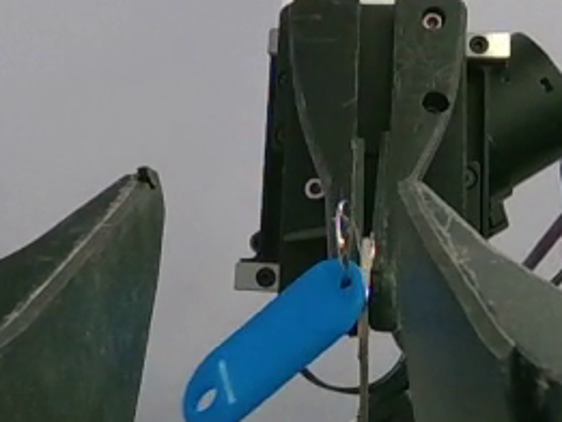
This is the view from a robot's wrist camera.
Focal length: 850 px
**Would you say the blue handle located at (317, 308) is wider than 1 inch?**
Nope.

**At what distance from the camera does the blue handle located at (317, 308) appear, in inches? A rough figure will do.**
7 inches.

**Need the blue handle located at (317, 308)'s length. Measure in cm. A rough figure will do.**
5 centimetres.

